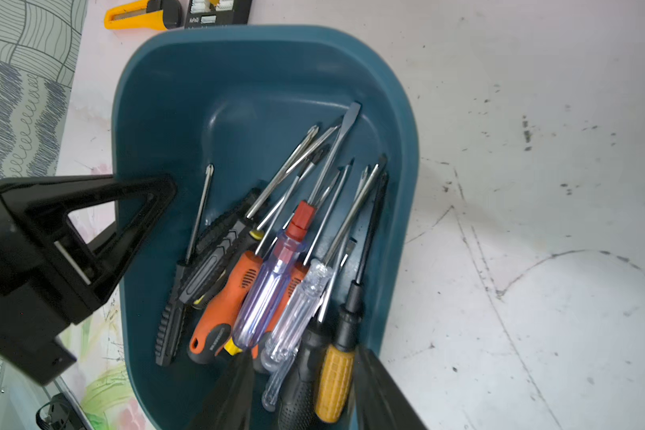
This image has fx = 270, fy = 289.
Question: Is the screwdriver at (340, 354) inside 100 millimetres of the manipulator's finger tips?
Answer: Yes.

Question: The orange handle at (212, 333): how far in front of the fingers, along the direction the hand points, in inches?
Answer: Approx. 2.7 inches.

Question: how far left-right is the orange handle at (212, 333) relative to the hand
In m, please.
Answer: My estimate is 0.062 metres left.

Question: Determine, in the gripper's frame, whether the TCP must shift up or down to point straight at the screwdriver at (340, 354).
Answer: Shift down.

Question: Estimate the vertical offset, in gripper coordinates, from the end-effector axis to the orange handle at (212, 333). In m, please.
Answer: The gripper should go 0.065 metres down.

